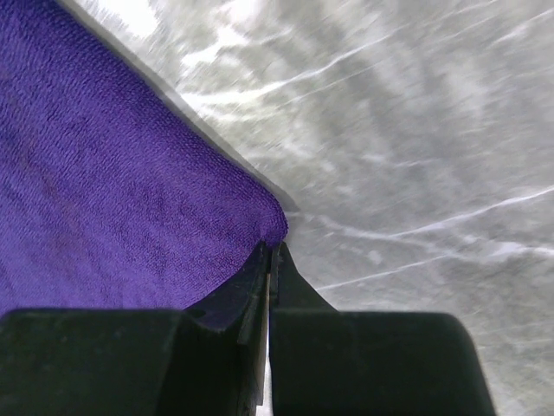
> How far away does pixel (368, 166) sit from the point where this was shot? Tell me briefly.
Estimated at 12.6 centimeters.
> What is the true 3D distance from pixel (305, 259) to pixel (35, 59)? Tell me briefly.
12.2 centimeters or so.
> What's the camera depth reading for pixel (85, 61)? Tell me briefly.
10.4 centimeters or so.
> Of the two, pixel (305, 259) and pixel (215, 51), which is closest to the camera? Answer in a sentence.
The nearer one is pixel (215, 51).
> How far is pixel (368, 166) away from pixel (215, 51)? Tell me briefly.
Straight line: 6.5 centimeters.
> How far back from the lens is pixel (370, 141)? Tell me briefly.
Roughly 12.0 centimeters.
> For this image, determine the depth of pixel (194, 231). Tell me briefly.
14.3 centimeters from the camera.
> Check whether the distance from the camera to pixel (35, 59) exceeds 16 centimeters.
No
